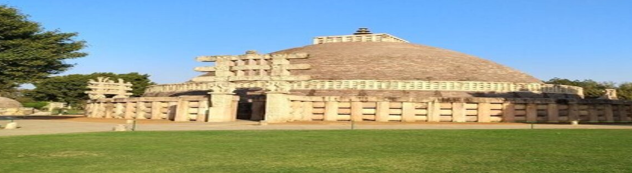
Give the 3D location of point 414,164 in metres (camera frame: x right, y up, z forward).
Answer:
(1.70, -1.34, 7.59)

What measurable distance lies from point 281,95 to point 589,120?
1877 centimetres

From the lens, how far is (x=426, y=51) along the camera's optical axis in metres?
47.4

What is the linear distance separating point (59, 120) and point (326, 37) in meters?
32.7

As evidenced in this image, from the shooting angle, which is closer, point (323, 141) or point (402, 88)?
point (323, 141)

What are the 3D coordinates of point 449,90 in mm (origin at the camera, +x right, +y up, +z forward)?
(10261, -336, 33829)

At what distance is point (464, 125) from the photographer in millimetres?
21360

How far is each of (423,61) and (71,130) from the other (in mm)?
31980

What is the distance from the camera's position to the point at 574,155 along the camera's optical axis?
8.81 meters

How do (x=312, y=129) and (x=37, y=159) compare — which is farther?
(x=312, y=129)

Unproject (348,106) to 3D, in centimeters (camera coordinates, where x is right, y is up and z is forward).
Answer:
(194, -119, 2656)

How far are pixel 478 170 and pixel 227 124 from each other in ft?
59.0

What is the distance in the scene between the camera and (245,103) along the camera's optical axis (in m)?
33.3

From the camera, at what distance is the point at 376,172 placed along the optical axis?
22.4 feet

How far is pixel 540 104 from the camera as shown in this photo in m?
25.8

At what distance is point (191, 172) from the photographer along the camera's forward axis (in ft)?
22.9

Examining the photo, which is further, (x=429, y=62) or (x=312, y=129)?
(x=429, y=62)

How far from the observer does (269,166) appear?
7.57 m

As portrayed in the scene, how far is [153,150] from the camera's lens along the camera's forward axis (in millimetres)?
10169

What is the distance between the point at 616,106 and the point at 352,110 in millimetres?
17640

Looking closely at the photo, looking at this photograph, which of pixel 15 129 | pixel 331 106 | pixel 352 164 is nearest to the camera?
pixel 352 164

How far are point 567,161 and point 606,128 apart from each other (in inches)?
501

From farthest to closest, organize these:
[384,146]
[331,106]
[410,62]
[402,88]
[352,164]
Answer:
[410,62] → [402,88] → [331,106] → [384,146] → [352,164]
